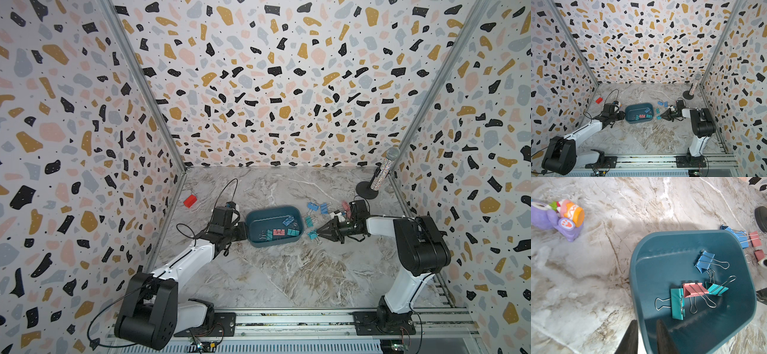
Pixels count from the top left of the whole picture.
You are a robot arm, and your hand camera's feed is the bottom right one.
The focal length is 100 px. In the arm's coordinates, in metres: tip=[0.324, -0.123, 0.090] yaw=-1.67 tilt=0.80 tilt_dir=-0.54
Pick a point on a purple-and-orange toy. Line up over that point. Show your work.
Purple-and-orange toy: pixel (552, 215)
Spot straight below the gripper: (646, 322)
Gap right in the picture ≈ -0.101 m
Gap up in the picture ≈ 0.108 m
Picture right, in the arm's axes = (cos(yaw), sin(yaw)) = (cos(-1.67), sin(-1.67)) = (-0.099, -0.995)
Picture up, in the arm's axes = (-sin(yaw), cos(yaw)) = (0.995, -0.099)
Move = gap right × picture right + gap up × picture up = -0.101 × (-0.099, -0.995) + 0.108 × (0.995, -0.099) = (0.117, 0.090) m
New position = tip + move = (0.324, -0.123) + (0.117, 0.090) = (0.441, -0.033) m
Distance to move = √(0.117² + 0.090²) = 0.148 m
Already lined up (within 0.02 m)? 0.148 ≥ 0.02, so no
